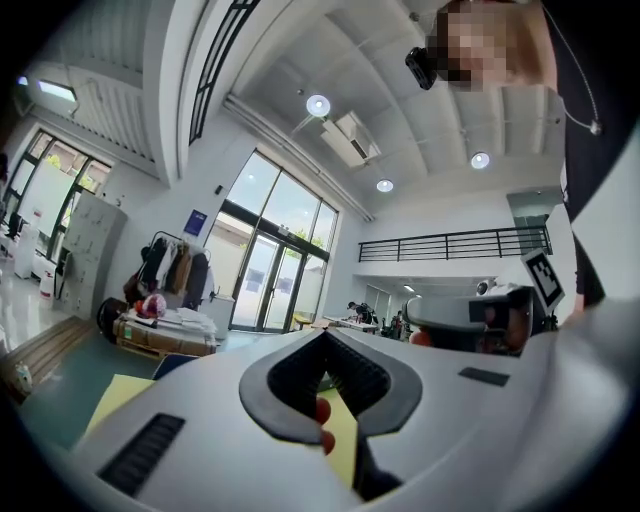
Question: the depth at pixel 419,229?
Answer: 437.4 centimetres or so.

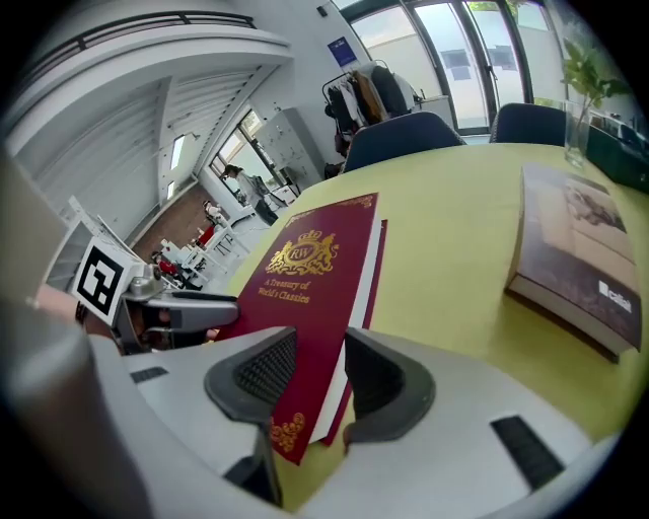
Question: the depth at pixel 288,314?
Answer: 13.6 centimetres or so.

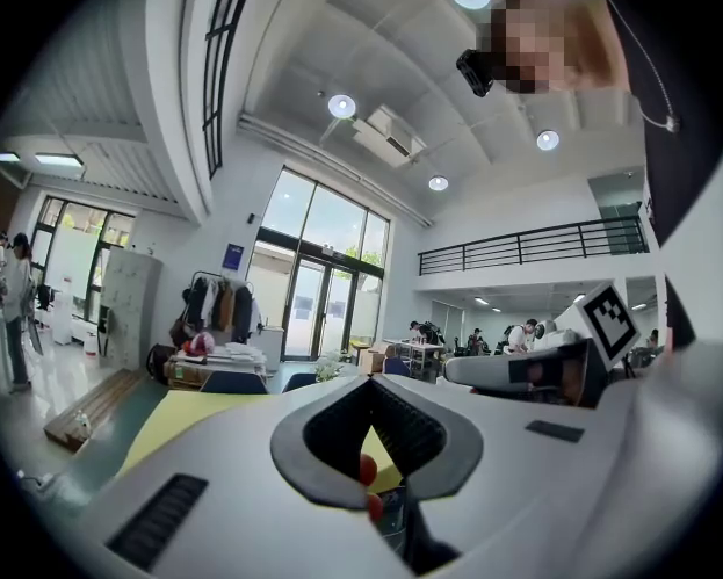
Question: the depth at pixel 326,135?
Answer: 323.2 centimetres or so.

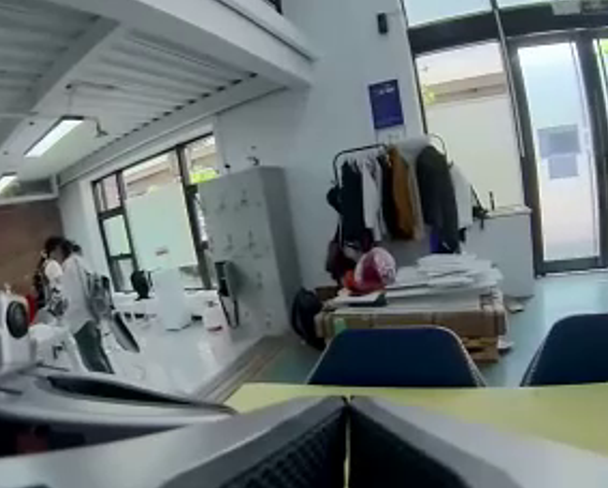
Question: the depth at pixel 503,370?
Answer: 163.8 centimetres or so.

